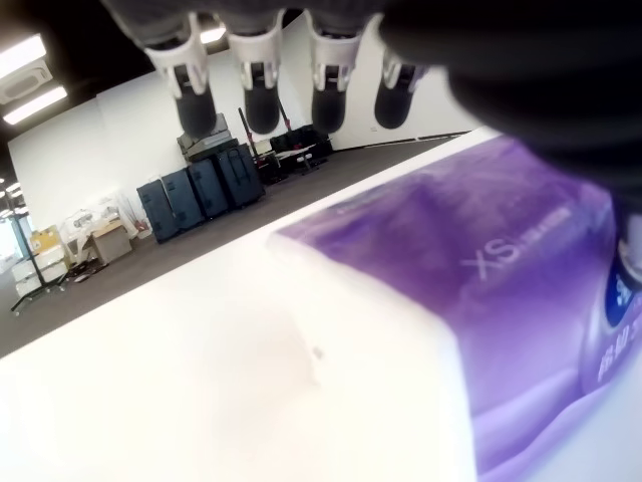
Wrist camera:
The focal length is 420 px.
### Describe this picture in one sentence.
Dark robotic fingers hang over a white table with a purple and white plastic package on it, in a room with dark cases and clutter along the far wall.

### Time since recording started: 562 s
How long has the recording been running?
562 seconds

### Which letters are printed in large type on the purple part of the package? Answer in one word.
XS

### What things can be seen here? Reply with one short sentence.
There are robotic fingers, a purple and white package, a white table, dark cases, cardboard boxes and ceiling lights.

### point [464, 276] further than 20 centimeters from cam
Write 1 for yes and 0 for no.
0

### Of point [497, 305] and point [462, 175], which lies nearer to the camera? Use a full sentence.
For point [497, 305] versus point [462, 175], closer to the camera is point [497, 305].

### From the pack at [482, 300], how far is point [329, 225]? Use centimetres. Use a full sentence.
Measured point to point, the pack at [482, 300] and point [329, 225] are 6.4 centimeters apart.

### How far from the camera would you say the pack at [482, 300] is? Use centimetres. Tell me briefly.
The depth of the pack at [482, 300] is 6.4 centimeters.

